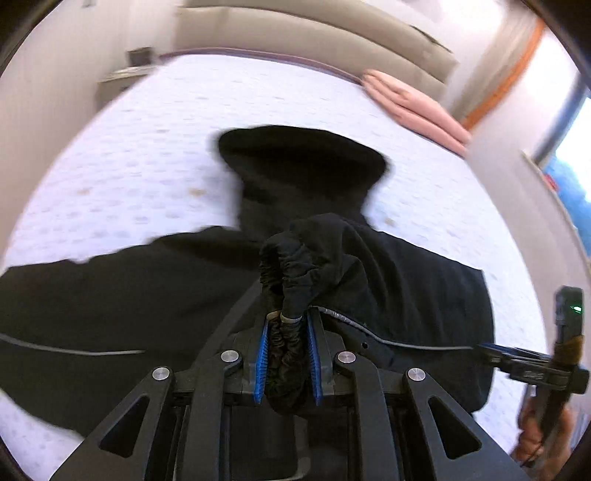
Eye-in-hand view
> Identify whichever of pixel (414, 80) and pixel (164, 215) lies farther from the camera.
Pixel (414, 80).
> Identify whichever of pixel (227, 236) and pixel (347, 356) lies farther from the camera.
Pixel (227, 236).
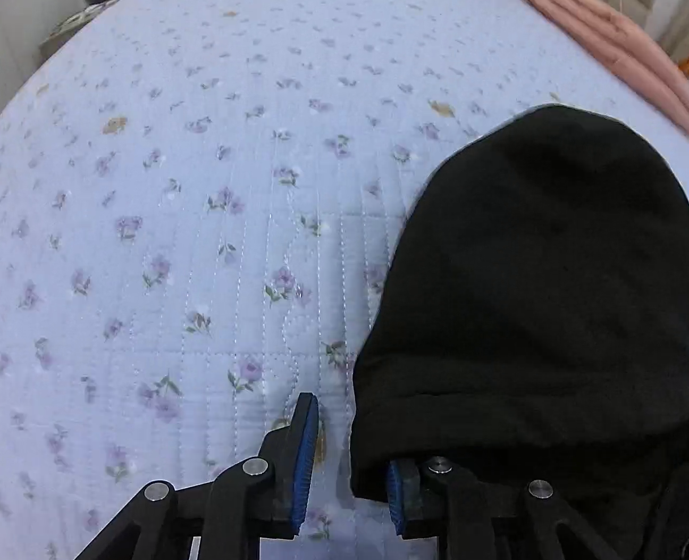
> Identify whichever of pixel (314, 216) and pixel (253, 410) lies farther from the camera.
Pixel (314, 216).
> Identify whichever of pixel (146, 223) and pixel (342, 384) lies farther from the camera.
Pixel (146, 223).
